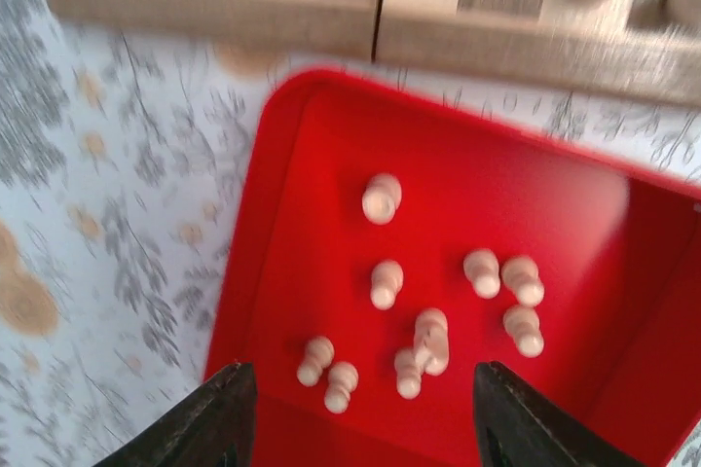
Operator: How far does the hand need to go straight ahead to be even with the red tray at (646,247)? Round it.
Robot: The red tray at (646,247) is 4 in ahead.
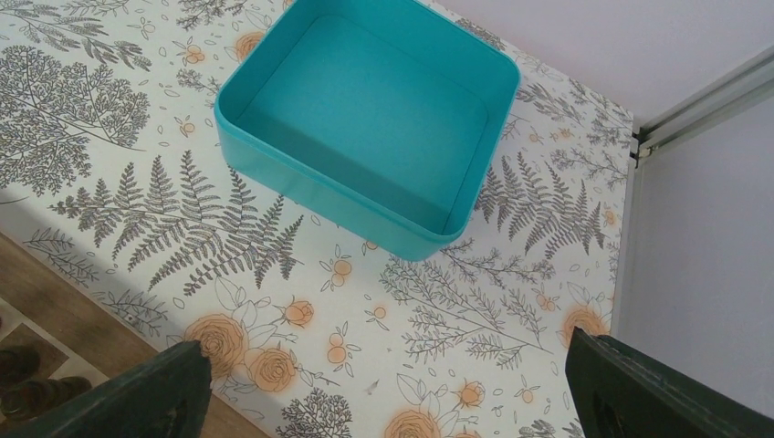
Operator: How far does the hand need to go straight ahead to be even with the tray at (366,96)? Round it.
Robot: The tray at (366,96) is 11 in ahead.
